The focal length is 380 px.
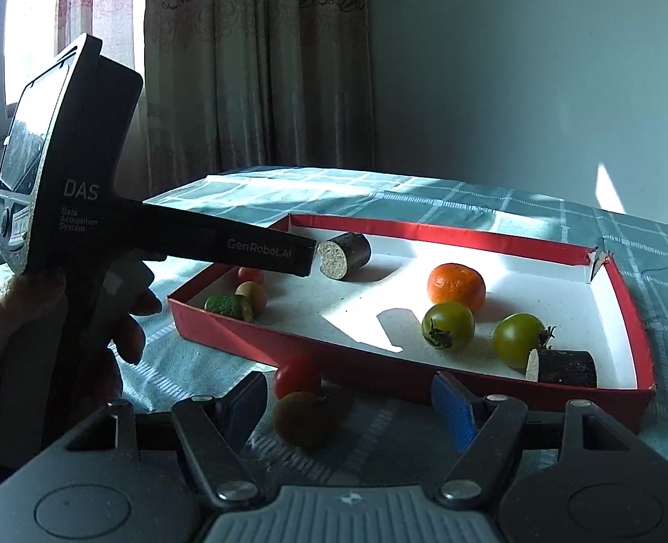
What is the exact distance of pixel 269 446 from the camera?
177 millimetres

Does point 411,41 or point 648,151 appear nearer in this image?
point 648,151

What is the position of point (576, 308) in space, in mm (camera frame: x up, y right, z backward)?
(-29, 196, -264)

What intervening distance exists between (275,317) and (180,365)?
81mm

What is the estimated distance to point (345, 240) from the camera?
322 millimetres

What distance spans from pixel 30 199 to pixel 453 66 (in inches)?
49.49

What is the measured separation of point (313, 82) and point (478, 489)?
1351mm

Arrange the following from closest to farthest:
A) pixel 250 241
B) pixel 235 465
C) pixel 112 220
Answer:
pixel 235 465 → pixel 112 220 → pixel 250 241

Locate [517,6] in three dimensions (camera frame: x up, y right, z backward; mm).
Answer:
(799, 532, -833)

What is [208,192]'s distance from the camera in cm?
65.7

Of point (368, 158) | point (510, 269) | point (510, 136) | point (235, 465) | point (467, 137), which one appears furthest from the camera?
point (368, 158)

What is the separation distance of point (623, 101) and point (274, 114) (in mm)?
1025

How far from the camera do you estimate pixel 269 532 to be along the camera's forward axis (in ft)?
0.149

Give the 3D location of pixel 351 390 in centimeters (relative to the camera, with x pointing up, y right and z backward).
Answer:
(-6.8, 1.0, -21.2)

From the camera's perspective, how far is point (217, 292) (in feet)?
0.991

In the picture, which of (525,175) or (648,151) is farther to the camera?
(525,175)

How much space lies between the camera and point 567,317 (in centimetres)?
25.5

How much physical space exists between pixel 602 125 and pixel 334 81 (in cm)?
88.1

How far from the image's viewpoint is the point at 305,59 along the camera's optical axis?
116.0cm

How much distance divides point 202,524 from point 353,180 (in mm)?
649

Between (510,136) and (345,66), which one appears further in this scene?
(345,66)

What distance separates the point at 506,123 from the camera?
1017 millimetres

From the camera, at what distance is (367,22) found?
121.2 centimetres
